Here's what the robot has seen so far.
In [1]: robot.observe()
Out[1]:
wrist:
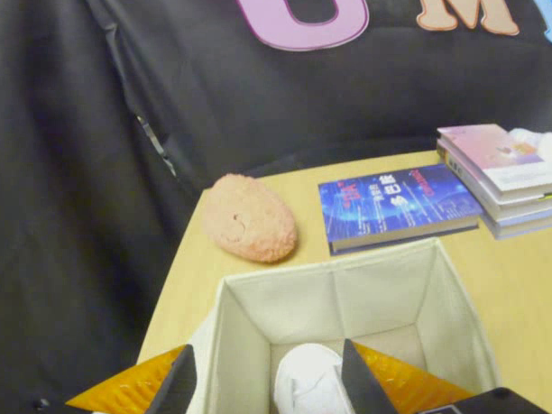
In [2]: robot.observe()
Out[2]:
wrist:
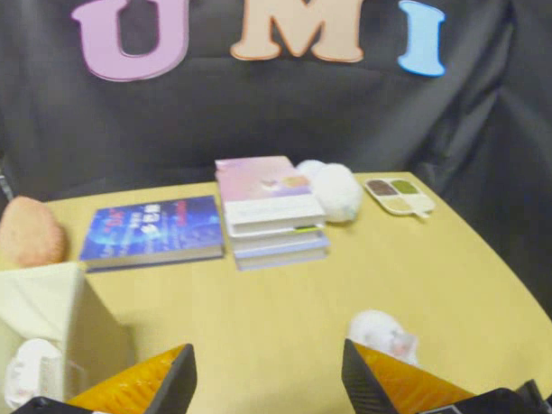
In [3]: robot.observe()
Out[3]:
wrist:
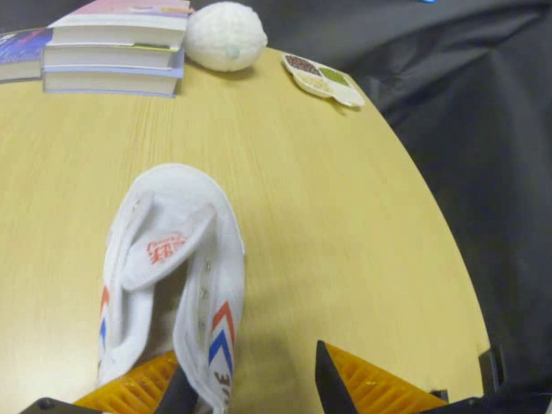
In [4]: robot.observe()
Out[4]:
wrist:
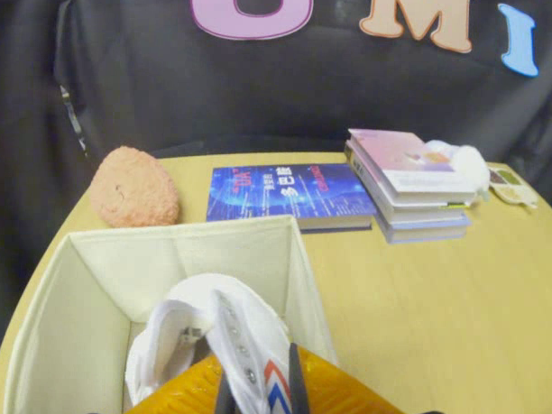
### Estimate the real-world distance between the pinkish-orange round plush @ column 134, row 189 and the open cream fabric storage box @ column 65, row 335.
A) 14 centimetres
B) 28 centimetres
B

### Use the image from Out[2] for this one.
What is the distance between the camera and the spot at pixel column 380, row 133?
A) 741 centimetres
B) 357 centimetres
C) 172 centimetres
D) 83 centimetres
D

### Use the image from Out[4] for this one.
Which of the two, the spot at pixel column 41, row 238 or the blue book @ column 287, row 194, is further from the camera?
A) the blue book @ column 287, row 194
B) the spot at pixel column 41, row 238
B

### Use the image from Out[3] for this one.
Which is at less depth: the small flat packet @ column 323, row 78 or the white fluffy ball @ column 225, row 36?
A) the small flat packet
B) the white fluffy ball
B

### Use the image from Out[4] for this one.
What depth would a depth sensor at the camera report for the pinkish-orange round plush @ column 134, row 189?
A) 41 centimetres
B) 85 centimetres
A

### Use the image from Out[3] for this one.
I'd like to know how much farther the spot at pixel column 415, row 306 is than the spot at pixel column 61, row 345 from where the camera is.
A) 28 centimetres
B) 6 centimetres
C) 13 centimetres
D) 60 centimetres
C

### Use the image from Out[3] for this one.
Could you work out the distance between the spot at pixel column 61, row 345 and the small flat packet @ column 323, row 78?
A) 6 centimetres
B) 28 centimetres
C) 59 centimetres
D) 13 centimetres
C

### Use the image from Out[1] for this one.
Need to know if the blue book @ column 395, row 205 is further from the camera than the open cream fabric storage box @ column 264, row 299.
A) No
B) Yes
B

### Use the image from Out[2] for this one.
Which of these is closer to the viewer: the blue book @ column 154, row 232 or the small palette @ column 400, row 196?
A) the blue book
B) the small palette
A

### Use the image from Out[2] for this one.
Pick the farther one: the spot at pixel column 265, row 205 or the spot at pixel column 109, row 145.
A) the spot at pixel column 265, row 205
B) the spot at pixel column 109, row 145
B

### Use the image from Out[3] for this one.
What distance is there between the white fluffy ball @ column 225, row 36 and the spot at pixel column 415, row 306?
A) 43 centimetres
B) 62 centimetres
A

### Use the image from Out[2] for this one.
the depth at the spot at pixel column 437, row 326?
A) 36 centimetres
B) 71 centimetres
A

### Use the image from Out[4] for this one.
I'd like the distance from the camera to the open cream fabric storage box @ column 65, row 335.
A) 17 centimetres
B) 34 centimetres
A

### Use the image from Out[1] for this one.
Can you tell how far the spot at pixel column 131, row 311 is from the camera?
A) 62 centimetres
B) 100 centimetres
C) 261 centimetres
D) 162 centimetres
A

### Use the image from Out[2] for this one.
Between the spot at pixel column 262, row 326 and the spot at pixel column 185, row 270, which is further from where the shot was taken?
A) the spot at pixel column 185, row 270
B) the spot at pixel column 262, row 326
A

